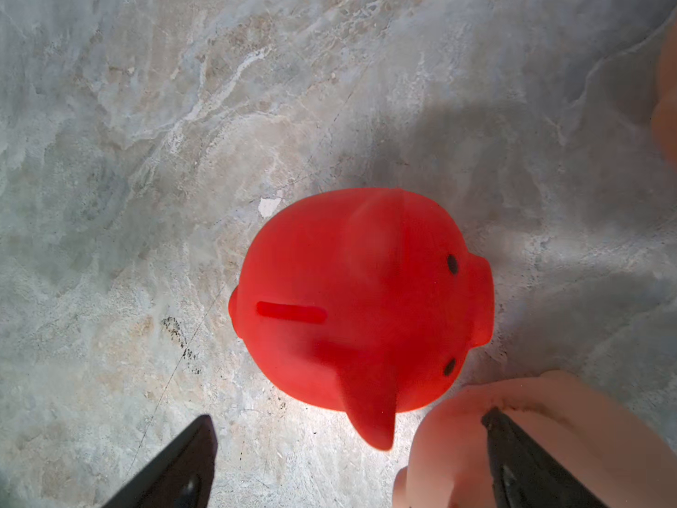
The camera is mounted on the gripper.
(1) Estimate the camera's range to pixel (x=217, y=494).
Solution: In camera coordinates, pixel (x=217, y=494) has a depth of 0.264 m.
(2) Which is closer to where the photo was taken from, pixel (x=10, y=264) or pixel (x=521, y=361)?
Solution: Looking at pixel (x=10, y=264) and pixel (x=521, y=361), what sits nearer the lens is pixel (x=521, y=361).
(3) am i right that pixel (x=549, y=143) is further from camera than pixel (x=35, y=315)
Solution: nope
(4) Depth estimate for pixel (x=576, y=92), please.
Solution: The photo places pixel (x=576, y=92) at a depth of 0.175 m.
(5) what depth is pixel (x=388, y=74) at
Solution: Measured from the camera, pixel (x=388, y=74) is 0.210 m away.
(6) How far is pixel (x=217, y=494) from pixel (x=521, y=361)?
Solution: A straight line from pixel (x=217, y=494) to pixel (x=521, y=361) would be 0.261 m long.
